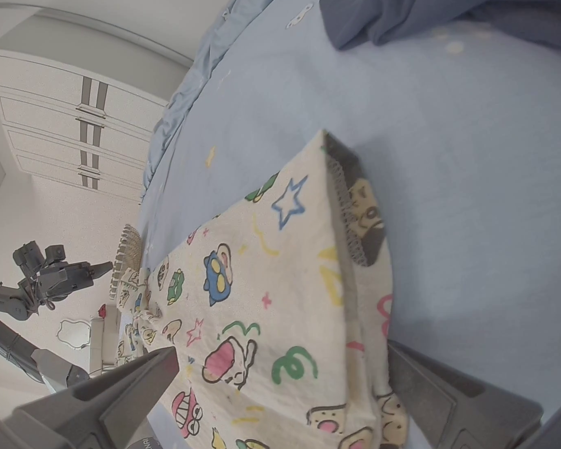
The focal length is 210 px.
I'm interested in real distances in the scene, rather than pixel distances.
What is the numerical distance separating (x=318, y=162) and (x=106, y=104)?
1.751 metres

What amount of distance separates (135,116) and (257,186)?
64.75 inches

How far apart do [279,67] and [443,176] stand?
0.711 ft

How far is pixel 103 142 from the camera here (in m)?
1.360

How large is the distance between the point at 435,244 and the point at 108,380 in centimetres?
12.1

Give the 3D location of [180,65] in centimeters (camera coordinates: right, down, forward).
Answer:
(-76.4, -127.7, 135.5)

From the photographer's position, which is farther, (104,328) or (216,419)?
(104,328)

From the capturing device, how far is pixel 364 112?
0.343 feet

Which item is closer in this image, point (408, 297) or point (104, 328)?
point (408, 297)

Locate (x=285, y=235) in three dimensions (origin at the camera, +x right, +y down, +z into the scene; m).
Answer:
(0.002, 0.005, 0.097)

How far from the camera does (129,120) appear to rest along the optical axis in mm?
1247

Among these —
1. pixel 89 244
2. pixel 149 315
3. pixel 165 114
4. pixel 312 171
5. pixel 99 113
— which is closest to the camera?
pixel 312 171

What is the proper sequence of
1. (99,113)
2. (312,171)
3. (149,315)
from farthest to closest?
1. (99,113)
2. (149,315)
3. (312,171)

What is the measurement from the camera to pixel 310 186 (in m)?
0.091

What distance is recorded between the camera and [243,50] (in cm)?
36.9

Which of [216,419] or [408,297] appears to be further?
[216,419]

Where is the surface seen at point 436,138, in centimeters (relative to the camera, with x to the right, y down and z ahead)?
(6.4, -3.6, 7.2)

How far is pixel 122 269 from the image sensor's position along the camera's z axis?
0.530 meters

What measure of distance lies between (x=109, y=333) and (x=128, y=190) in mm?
2123

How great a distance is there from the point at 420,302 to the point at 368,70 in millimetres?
129

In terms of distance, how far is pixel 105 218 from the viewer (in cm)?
208.6

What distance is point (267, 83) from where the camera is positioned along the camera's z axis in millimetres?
216

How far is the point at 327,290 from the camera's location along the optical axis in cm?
7.3
